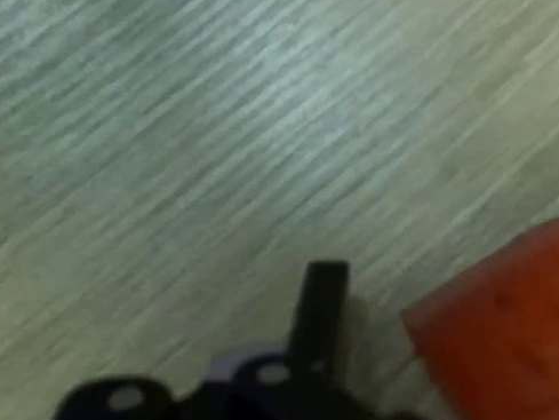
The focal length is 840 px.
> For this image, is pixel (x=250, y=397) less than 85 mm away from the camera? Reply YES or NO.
NO
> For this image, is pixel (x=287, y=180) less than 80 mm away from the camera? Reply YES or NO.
NO
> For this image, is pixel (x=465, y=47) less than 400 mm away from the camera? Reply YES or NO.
YES
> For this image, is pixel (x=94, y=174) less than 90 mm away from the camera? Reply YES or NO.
NO
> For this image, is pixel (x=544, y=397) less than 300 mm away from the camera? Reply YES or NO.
YES
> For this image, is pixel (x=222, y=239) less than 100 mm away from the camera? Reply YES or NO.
NO
